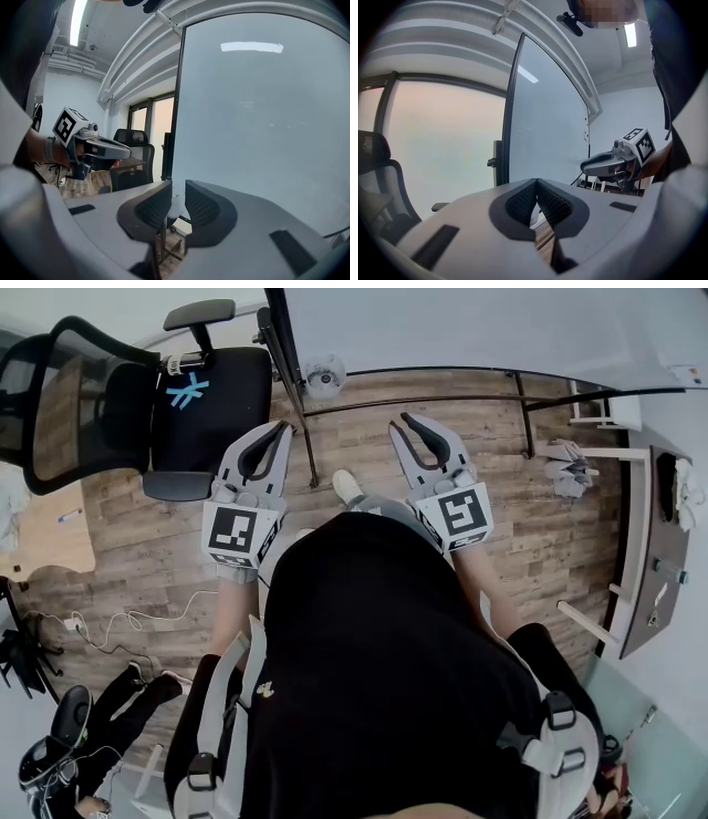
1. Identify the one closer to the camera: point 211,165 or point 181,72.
point 211,165
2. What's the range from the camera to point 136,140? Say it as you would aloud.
ninety-one centimetres
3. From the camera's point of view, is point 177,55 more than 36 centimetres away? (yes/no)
yes
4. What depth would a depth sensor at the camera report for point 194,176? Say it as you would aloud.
twenty-six centimetres
